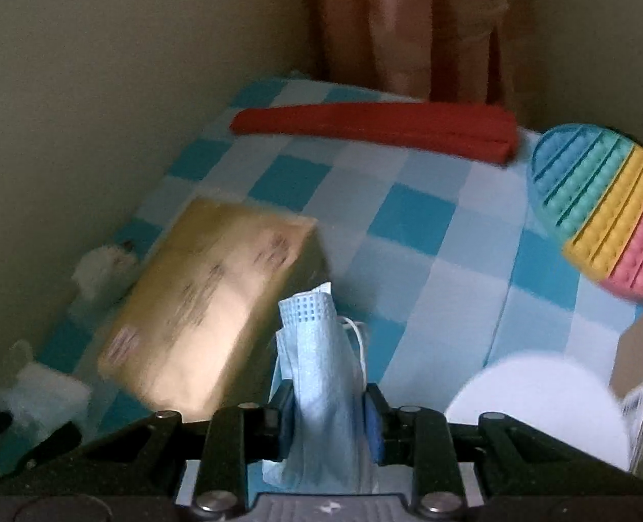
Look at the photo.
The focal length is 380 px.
Is the spot at (x=633, y=125) more distant from the camera than 30 centimeters?
Yes
Estimate how far from the lens the spot at (x=32, y=387) is. In centimetres, please.
Approx. 18.5 centimeters
Between the spot at (x=328, y=38) and the spot at (x=32, y=387), what's the distance (centimetres)?
Approx. 53.5 centimeters
Can you tell how far the spot at (x=512, y=283) is from the camera (centimetres)?
Approx. 24.0 centimeters
